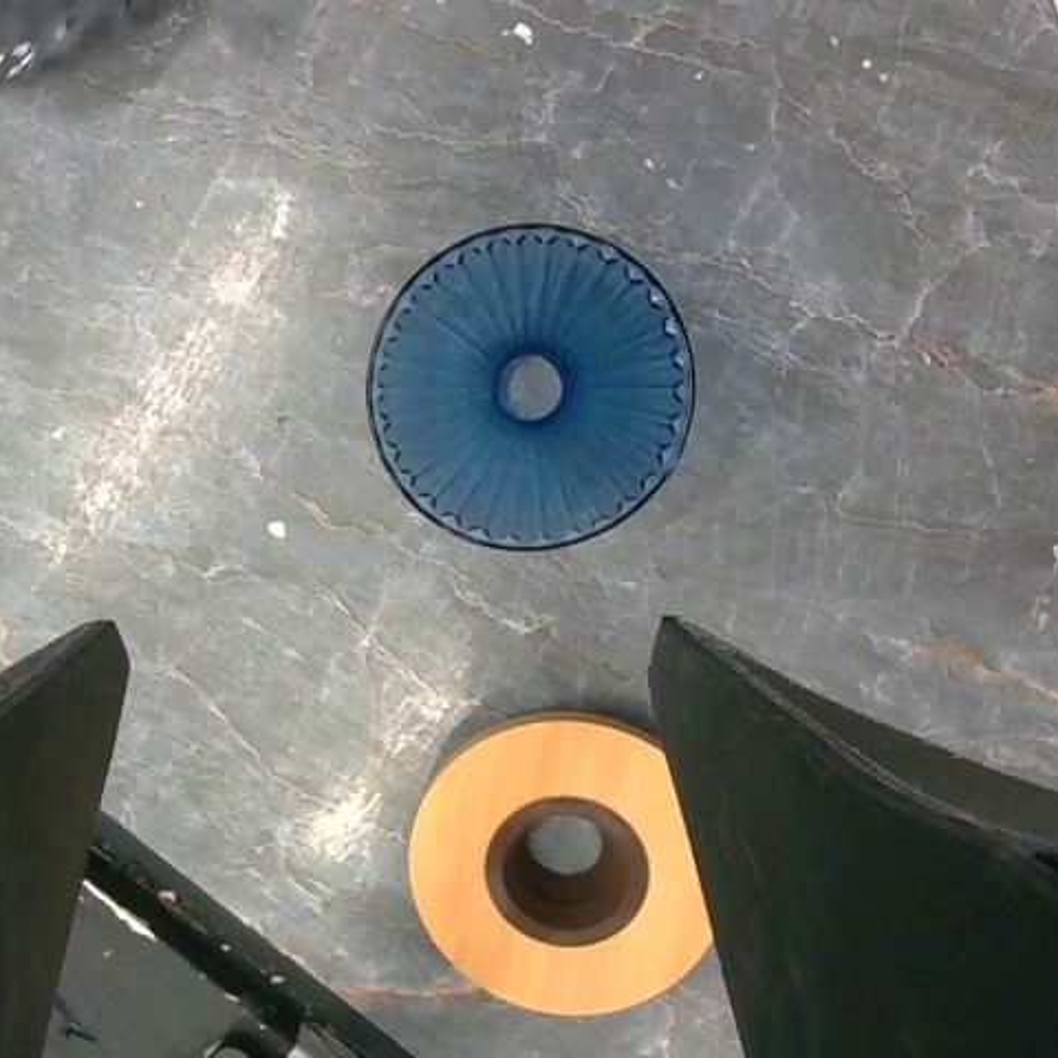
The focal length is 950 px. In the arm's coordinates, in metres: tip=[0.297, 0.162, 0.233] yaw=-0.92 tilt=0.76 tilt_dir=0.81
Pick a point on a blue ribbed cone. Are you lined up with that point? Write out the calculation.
Blue ribbed cone: at (534, 353)
Where the gripper would land if lowered vertically: (456, 527)
Offset right in the image ≈ 0.023 m
Offset up in the image ≈ 0.054 m
Image right, in the arm's axes = (cos(yaw), sin(yaw)) = (cos(-0.92), sin(-0.92)) = (0.606, -0.796)
Image up, in the arm's axes = (-sin(yaw), cos(yaw)) = (0.796, 0.606)
Move = offset right × image right + offset up × image up = 0.023 × (0.606, -0.796) + 0.054 × (0.796, 0.606) = (0.057, 0.014) m
Target = tip + move = (0.297, 0.162) + (0.057, 0.014) = (0.354, 0.176) m
Distance to move = √(0.057² + 0.014²) = 0.059 m
Lined up (within 0.02 m)? 0.059 ≥ 0.02, so no
